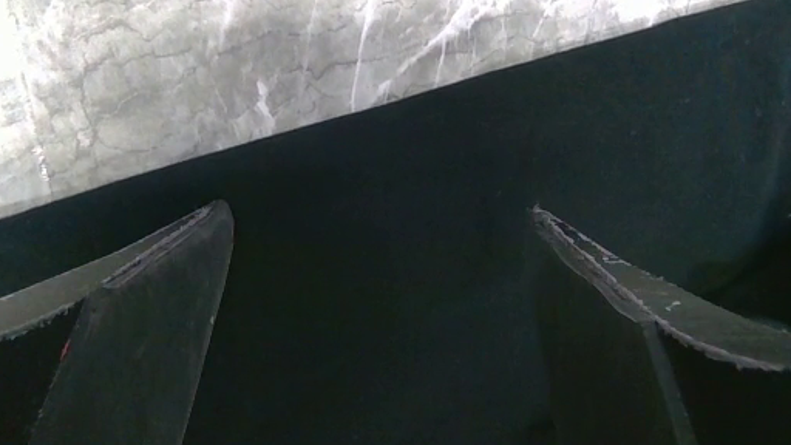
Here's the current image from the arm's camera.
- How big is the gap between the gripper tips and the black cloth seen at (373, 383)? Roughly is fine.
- 2 in.
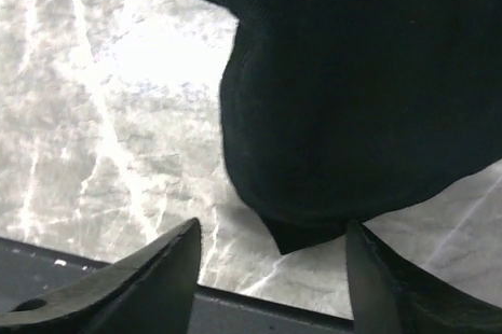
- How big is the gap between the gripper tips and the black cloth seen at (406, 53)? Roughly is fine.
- 3 in.
